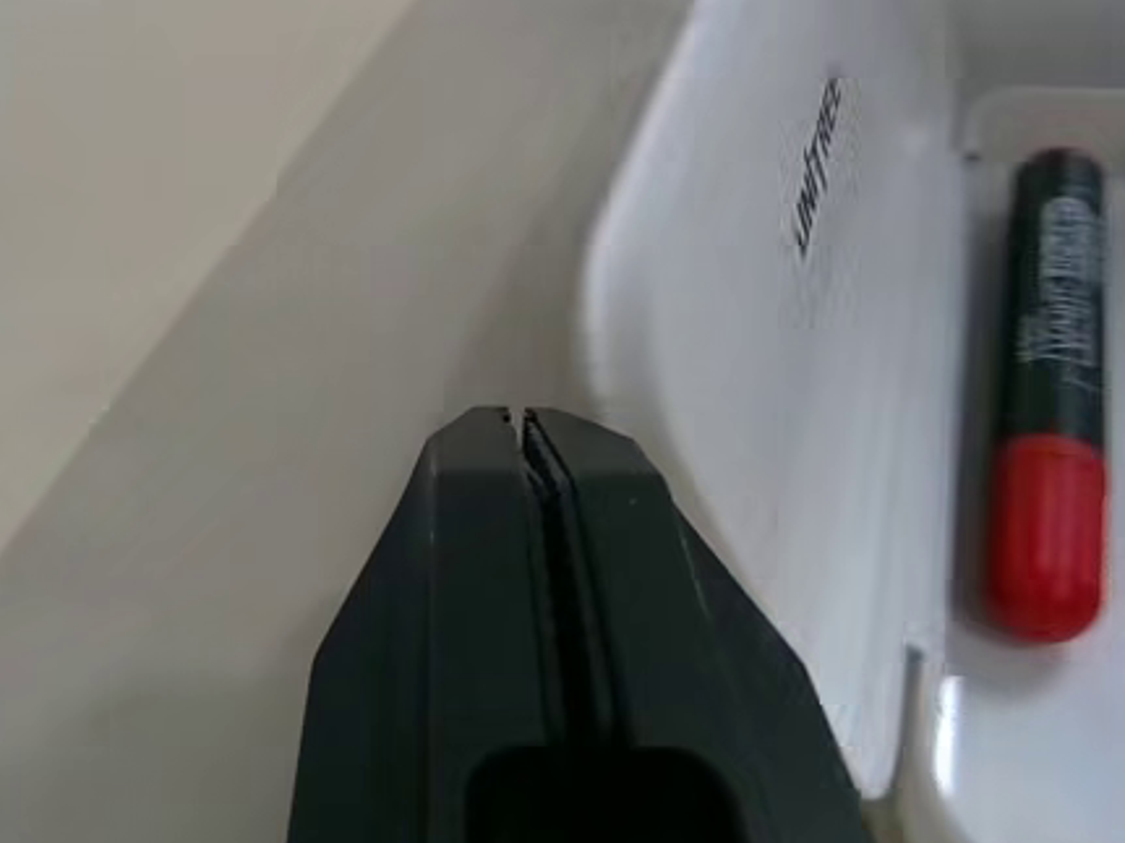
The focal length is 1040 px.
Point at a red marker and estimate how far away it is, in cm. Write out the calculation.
Position in the image: (1047, 398)
Opposite edges: (1001, 396), (1102, 396)
Size in pixels = 1102 - 1001 = 101 px
True size: about 1.7 cm
Distance from the camera = focal length * true size / size in pixels = 1040 * 1.7 / 101 = 17.5 cm
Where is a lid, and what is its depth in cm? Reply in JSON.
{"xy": [786, 267], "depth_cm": 14.9}
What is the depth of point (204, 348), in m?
0.267
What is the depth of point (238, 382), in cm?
25.6
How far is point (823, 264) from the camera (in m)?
0.162
